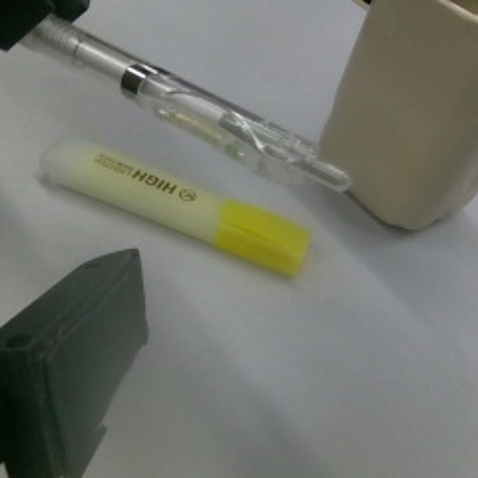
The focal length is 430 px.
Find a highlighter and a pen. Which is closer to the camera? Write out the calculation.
Highlighter: at (176, 206), depth ≈ 18.2 cm
Pen: at (204, 104), depth ≈ 11.6 cm
Comparison: 11.6 < 18.2
Closer: pen
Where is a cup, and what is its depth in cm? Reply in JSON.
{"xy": [441, 110], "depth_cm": 18.3}
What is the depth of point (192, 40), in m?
0.33
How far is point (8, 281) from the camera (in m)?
0.15
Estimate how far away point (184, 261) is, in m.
0.18
